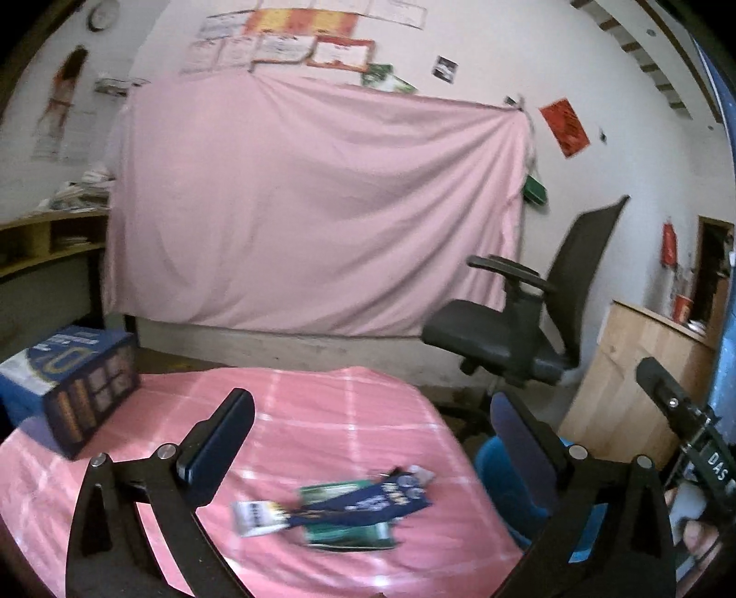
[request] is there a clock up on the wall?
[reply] yes, there's a round clock high on the wall at the left.
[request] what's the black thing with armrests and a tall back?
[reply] an office chair
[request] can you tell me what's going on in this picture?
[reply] a gripper is held over a pink checked cloth with a few packets and a blue box on it, in a room with a pink sheet hung along the wall.
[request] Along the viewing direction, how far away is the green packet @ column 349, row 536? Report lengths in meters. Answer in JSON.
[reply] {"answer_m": 0.161}
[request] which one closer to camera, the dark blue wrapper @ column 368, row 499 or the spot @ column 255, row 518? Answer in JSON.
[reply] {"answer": "spot @ column 255, row 518"}
